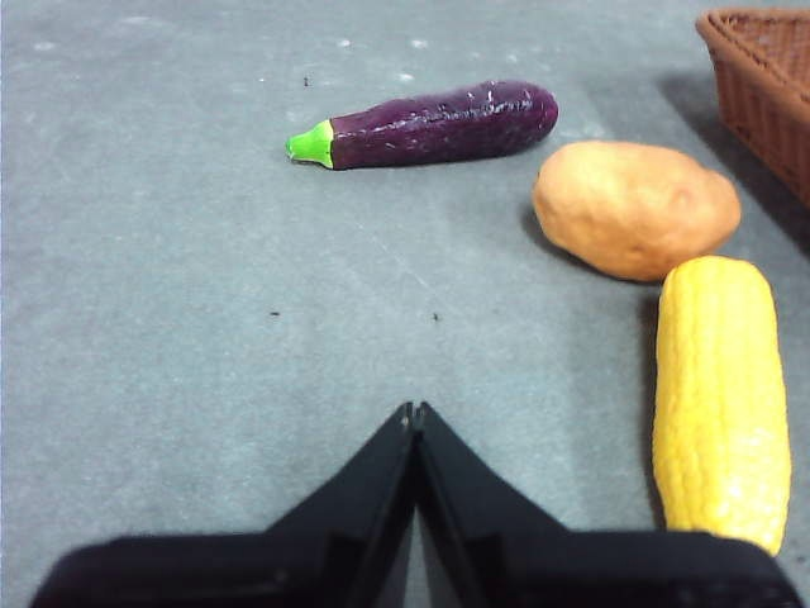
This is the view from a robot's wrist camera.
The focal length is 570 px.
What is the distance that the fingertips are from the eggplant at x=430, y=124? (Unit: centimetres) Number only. 24.8
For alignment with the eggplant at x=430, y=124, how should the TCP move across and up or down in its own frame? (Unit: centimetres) right: 1.0, then up: 5.2
